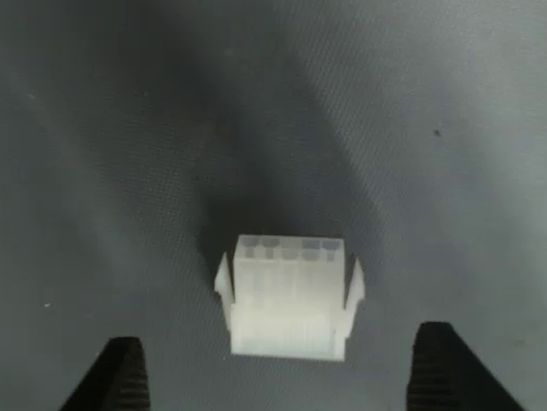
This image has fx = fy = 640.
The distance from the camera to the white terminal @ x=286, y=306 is 13 cm.
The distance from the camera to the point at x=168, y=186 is 14 cm.
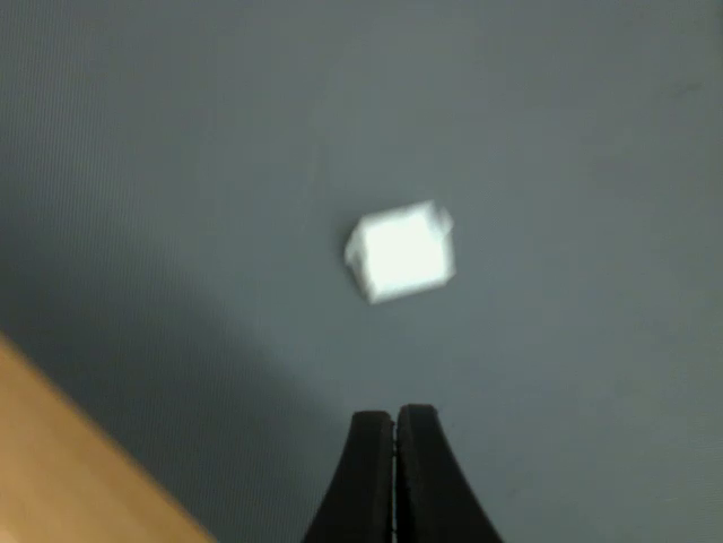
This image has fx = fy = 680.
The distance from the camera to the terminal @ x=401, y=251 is 21 cm.
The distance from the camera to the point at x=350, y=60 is 22 cm.
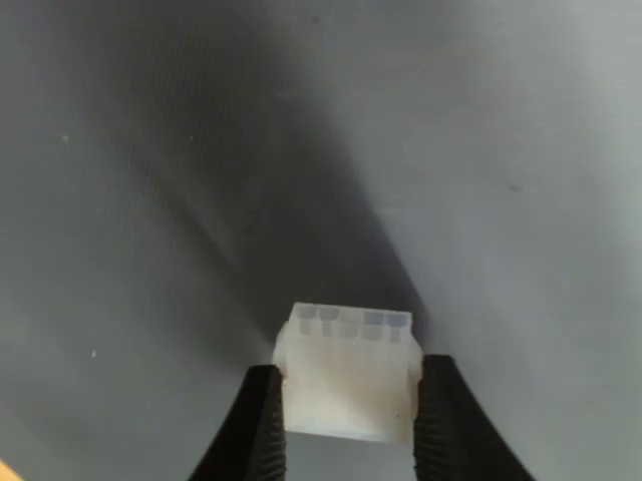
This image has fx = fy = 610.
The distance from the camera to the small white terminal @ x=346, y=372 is 11 cm.
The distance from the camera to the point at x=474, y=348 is 13 cm.
